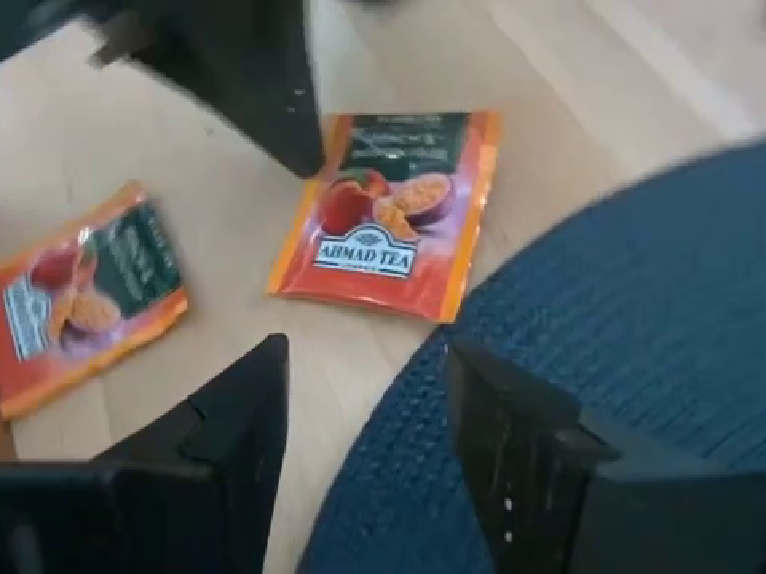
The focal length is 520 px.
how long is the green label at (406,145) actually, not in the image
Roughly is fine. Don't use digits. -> four centimetres
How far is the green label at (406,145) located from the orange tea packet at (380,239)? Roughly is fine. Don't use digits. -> four centimetres
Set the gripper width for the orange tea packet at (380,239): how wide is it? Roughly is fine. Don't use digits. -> six centimetres
